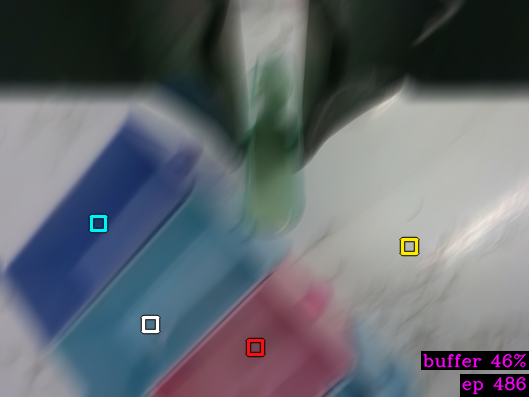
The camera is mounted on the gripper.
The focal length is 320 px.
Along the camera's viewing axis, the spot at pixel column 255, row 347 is 273mm out.
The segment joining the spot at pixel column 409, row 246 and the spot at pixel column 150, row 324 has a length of 237mm.
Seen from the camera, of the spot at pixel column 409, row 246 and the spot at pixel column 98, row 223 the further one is the spot at pixel column 98, row 223.
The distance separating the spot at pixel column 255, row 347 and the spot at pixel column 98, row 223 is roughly 181mm.
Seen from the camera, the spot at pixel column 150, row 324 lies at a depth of 296mm.
